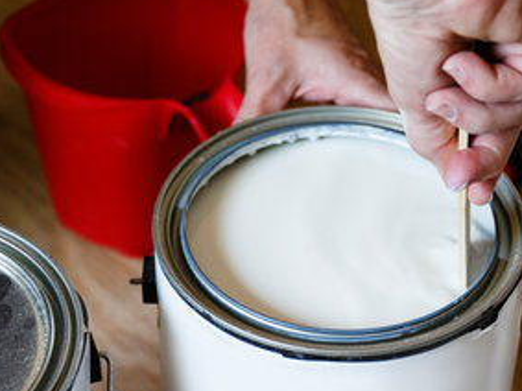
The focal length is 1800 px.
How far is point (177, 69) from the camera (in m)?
0.98
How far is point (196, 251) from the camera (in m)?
0.72
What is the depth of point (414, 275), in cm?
72.1
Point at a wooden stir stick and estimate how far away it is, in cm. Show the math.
Location: (463, 220)
Endpoints: (462, 130), (463, 286)
Size in the image = sqrt((463 - 462)^2 + (286 - 130)^2) = 156 px
Real size ≈ 6.2 cm
Depth = focal length * real size / size in the image = 1800 * 6.2 / 156 = 71.5 cm
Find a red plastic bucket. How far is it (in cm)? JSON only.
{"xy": [126, 87], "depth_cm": 98.2}
